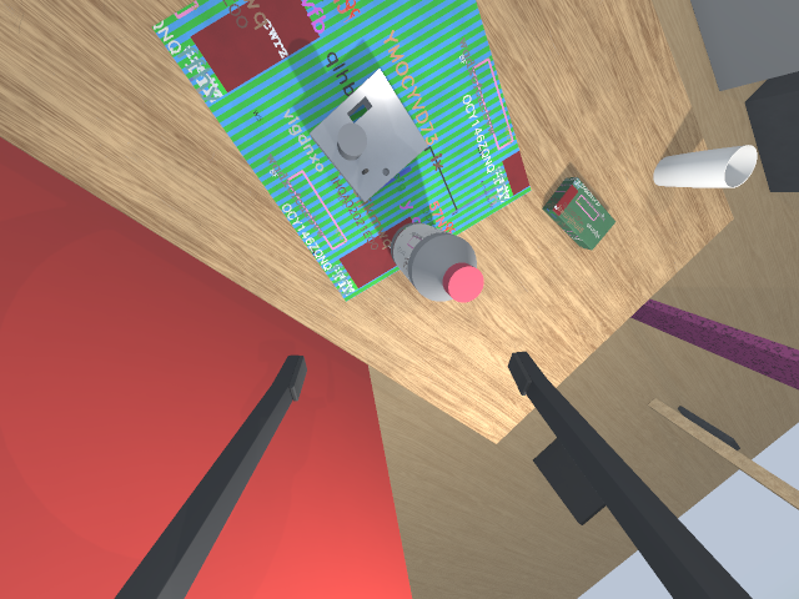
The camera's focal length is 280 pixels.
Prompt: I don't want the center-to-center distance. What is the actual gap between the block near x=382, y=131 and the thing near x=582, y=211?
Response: Approx. 0.18 meters.

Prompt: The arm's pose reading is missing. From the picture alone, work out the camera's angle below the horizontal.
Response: Approx. 66 deg.

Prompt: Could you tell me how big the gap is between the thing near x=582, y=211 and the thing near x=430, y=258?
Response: Approx. 0.15 meters.

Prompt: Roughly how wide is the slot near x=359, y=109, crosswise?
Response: Approx. 0.01 meters.

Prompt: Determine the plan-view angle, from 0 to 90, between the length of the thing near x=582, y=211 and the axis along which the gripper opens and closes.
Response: Approx. 35 deg.

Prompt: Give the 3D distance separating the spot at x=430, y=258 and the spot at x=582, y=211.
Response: Approx. 0.26 meters.

